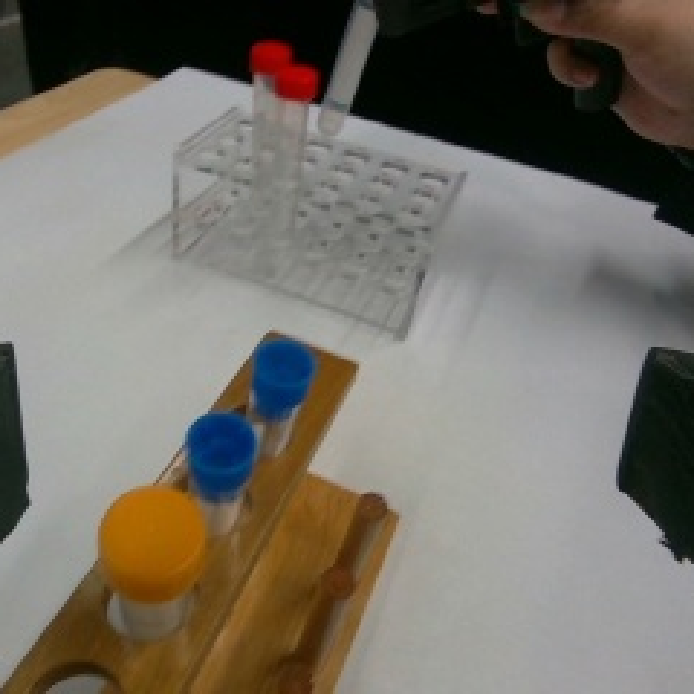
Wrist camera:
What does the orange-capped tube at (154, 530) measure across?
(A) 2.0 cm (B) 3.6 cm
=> (A) 2.0 cm
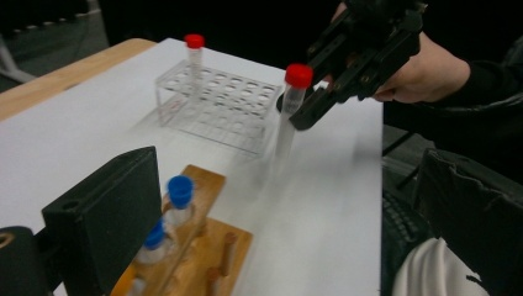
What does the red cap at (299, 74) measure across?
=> 1.9 cm
